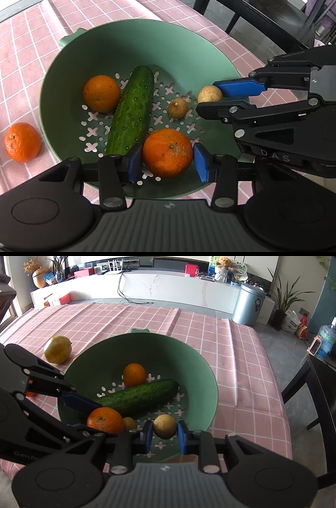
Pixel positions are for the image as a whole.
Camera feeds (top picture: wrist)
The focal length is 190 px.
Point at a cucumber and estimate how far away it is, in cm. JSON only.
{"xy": [132, 112], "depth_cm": 19.1}
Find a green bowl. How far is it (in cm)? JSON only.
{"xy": [72, 74], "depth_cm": 18.4}
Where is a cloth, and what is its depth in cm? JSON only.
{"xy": [11, 101], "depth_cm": 20.2}
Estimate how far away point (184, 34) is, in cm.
22.1
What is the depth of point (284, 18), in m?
0.488
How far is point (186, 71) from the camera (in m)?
0.249
